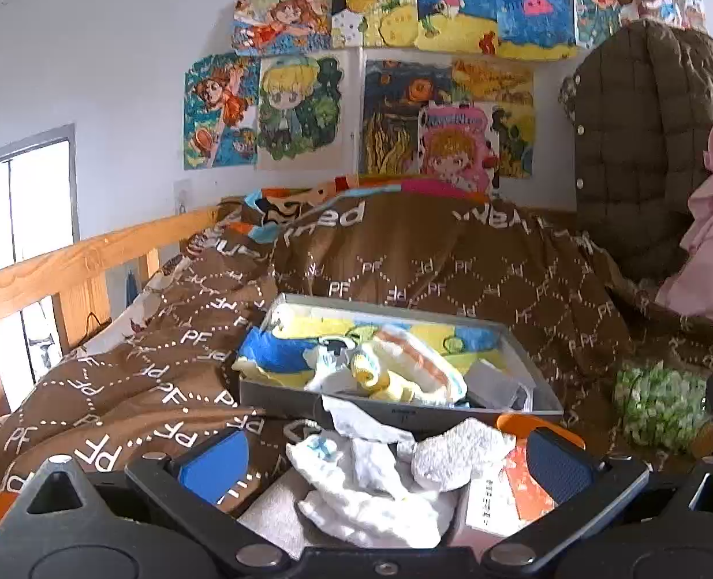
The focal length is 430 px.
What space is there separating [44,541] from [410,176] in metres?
1.259

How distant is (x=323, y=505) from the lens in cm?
27.7

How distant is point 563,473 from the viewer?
0.331 ft

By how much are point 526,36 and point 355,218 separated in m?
0.869

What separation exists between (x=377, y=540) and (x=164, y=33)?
152.1 centimetres

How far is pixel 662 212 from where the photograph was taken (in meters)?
0.731

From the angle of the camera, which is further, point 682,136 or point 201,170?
point 201,170

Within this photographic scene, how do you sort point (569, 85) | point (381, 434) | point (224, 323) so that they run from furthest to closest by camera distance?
point (569, 85) > point (224, 323) > point (381, 434)

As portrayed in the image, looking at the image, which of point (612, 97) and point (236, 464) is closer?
point (236, 464)

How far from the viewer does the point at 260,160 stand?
4.101ft

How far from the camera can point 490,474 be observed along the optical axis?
310 millimetres

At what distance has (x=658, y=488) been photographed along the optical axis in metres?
0.070

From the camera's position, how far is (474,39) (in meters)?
1.118

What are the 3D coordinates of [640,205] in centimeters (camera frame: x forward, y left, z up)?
(79.9, -62.4, 20.1)

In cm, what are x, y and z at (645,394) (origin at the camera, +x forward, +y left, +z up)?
(39.5, -32.2, -11.2)

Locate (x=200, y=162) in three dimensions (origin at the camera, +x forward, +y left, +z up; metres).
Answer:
(1.259, 0.493, 0.404)

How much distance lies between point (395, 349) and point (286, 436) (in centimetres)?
15.3

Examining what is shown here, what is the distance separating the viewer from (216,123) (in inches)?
48.34

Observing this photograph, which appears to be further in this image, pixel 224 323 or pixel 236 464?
pixel 224 323

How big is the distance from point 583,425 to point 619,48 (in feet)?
2.969

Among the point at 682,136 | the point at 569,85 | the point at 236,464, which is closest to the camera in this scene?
the point at 236,464

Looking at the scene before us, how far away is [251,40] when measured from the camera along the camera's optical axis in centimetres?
115.0

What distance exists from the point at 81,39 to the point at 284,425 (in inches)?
64.30
